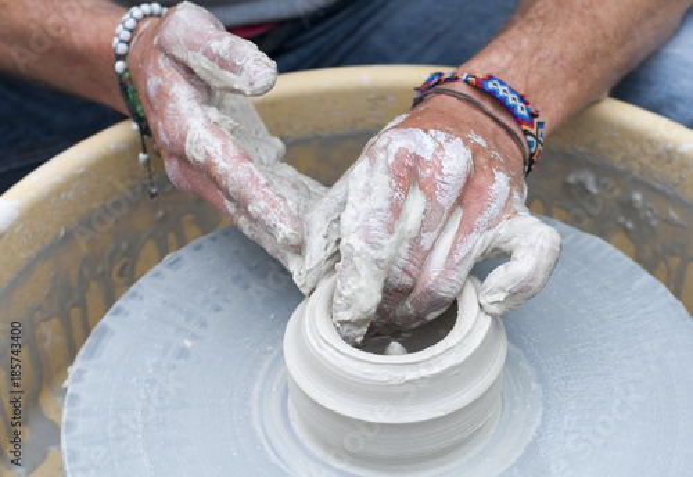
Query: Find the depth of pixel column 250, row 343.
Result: 0.581 m.
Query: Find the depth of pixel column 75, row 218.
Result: 0.671 m.
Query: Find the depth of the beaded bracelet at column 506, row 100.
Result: 0.613 m.
